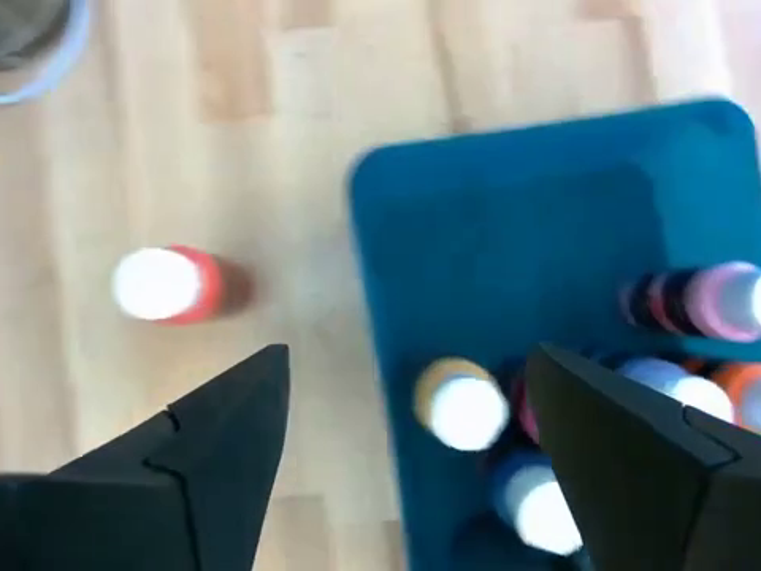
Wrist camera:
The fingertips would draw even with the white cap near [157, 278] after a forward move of 85 mm.
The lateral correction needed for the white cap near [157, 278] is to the left.
